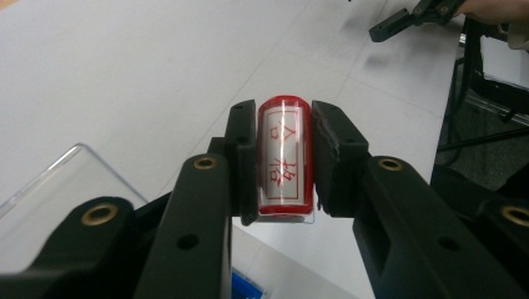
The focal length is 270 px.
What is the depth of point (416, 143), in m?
0.264
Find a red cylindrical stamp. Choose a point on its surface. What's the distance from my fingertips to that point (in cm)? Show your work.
Where the fingertips would meet: at (276, 137), depth: about 10.8 cm
Red cylindrical stamp: at (283, 132), depth: about 10.5 cm
Forward = object depth - fingertip depth = 10.5 - 10.8 = -0.3 cm
Right of the fingertips: about 0.3 cm
Down from the fingertips: about -0.2 cm
Straight-line distance = sqrt(forward^2 + right^2 + down^2) = sqrt((-0.3)^2 + 0.3^2 + (-0.2)^2) = 0.5 cm
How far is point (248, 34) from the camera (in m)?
0.325
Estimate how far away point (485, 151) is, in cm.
112.7
